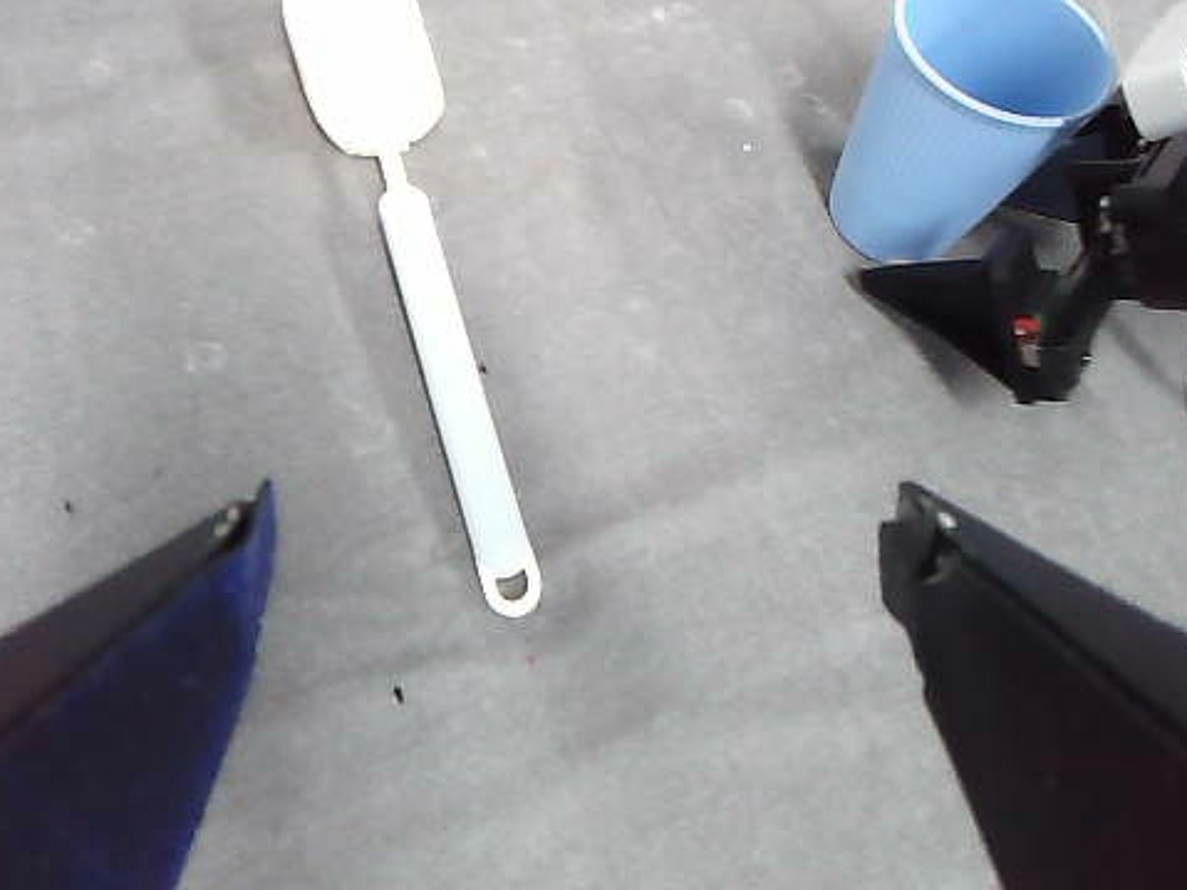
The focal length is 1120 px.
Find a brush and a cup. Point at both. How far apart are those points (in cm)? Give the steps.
Brush: at (412, 259), depth ~ 41.8 cm
Cup: at (960, 112), depth ~ 39.4 cm
Difference across the image ~ 20.2 cm
Depth difference = 41.8 - 39.4 = 2.4 cm
Straight-line distance = sqrt(difference across the image**2 + depth difference**2) = sqrt(20.2**2 + 2.4**2) = 20.3 cm
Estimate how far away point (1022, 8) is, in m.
0.430
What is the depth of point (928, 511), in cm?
12.2
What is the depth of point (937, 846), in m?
0.354
